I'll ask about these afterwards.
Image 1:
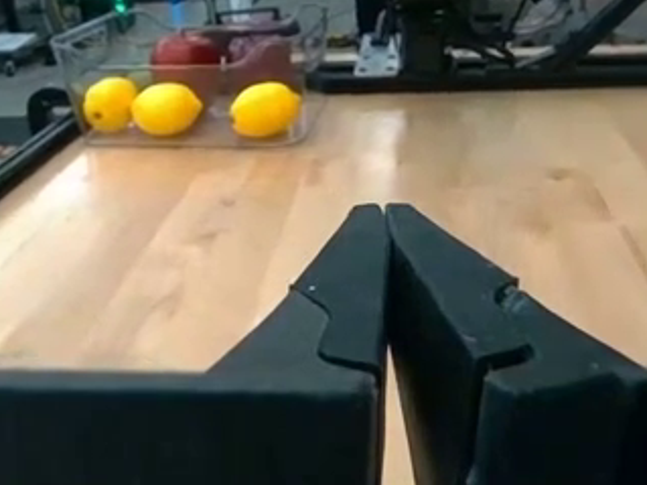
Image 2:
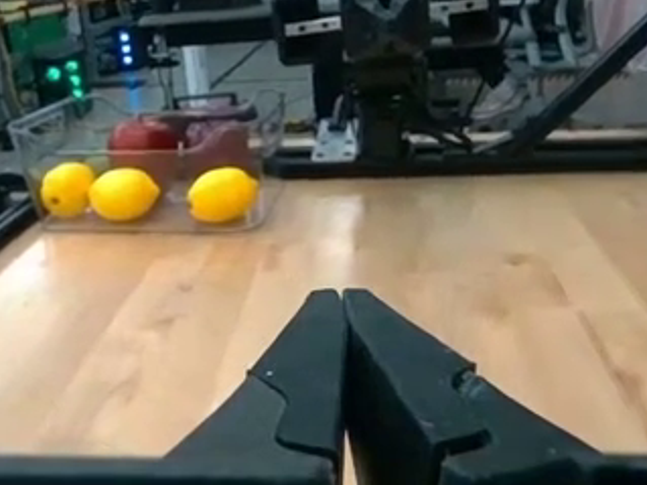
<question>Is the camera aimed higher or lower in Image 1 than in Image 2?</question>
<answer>Lower.</answer>
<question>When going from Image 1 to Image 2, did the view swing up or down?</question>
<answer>Up.</answer>
